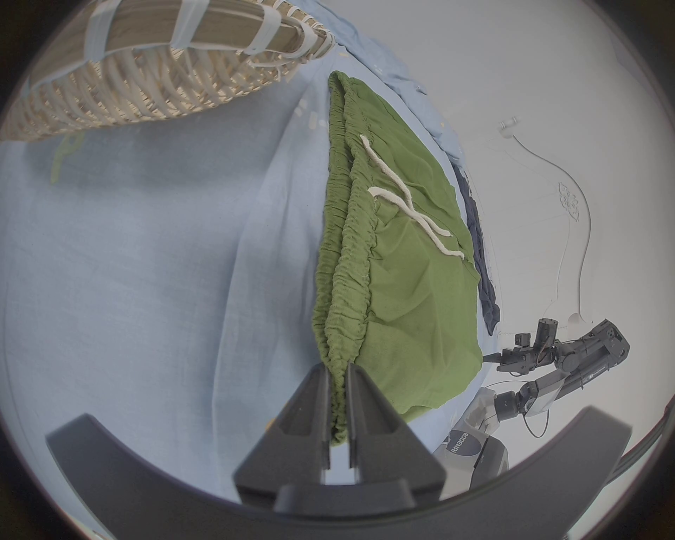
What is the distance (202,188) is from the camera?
0.079 m

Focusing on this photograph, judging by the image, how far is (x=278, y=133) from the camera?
0.116 meters

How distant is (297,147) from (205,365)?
6.15 inches

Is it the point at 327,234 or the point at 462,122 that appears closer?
the point at 327,234

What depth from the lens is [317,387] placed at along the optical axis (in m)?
0.070

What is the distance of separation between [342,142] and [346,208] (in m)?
0.074

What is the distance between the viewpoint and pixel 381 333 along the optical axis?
0.106m

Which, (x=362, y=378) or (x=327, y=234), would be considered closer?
(x=362, y=378)

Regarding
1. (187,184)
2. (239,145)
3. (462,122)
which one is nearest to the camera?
(187,184)

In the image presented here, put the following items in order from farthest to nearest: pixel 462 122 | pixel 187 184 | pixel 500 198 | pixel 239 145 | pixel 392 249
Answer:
pixel 462 122 → pixel 500 198 → pixel 392 249 → pixel 239 145 → pixel 187 184

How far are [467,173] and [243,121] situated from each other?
55.17 inches

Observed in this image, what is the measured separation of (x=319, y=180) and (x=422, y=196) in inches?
5.95

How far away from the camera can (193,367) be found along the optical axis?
0.207ft

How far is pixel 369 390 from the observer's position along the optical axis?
0.222 feet

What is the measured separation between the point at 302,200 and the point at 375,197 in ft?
0.194

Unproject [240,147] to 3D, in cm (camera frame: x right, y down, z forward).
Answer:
(-6.3, -8.0, 9.6)

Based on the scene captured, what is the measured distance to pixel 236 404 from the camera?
0.230ft

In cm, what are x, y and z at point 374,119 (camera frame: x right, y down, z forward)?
(4.6, -18.7, 18.4)

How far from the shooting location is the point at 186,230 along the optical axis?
7.3cm

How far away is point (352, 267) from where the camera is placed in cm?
10.8

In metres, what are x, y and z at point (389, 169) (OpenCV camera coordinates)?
(0.050, -0.096, 0.156)

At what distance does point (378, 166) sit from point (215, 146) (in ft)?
0.440

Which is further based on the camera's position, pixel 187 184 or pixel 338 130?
pixel 338 130
